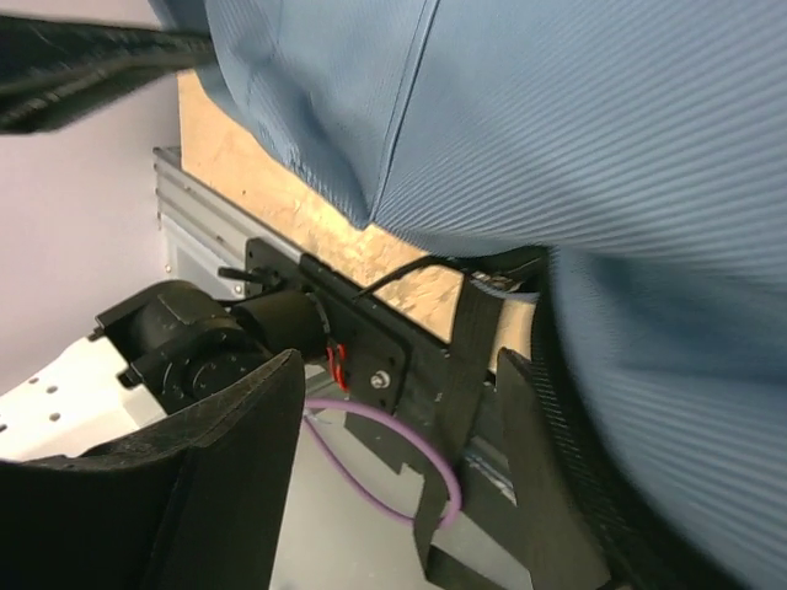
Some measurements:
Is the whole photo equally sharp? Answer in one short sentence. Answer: No, parts of it are blurry, such as the dark shape at the upper left.
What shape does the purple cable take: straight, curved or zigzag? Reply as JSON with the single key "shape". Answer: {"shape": "curved"}
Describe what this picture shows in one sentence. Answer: A close-up view past dark gripper fingers shows ribbed blue fabric, a tan surface, and black and white mechanical parts with a purple cable.
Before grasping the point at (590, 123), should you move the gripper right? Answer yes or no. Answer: yes
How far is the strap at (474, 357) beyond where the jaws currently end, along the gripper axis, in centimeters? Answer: around 8.4 cm
